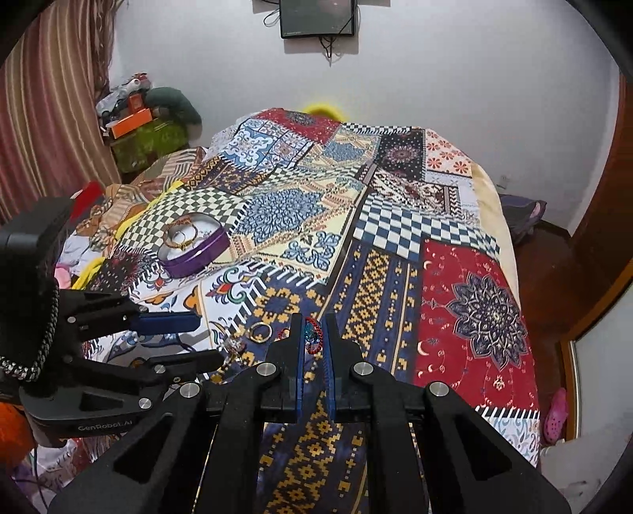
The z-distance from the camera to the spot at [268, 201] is 367mm.
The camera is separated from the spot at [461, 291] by 228mm.
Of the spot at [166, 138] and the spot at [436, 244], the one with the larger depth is the spot at [166, 138].
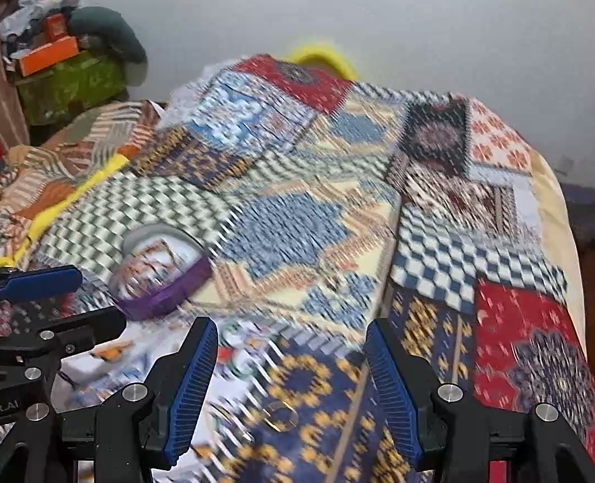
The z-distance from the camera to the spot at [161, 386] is 78mm.
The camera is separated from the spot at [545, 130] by 1191mm.
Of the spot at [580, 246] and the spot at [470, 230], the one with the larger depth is the spot at [580, 246].
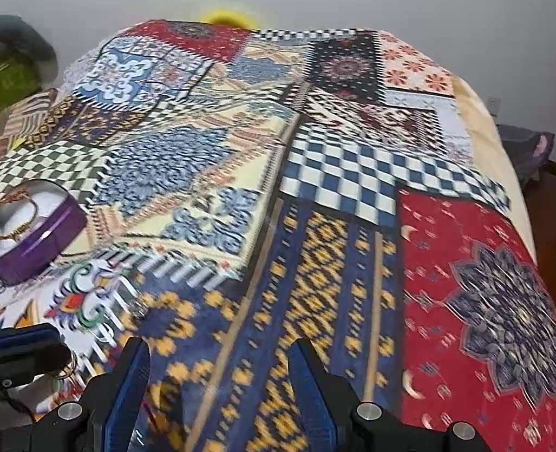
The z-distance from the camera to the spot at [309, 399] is 89mm.
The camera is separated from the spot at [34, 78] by 1298mm.
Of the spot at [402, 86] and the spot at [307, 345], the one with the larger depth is the spot at [402, 86].
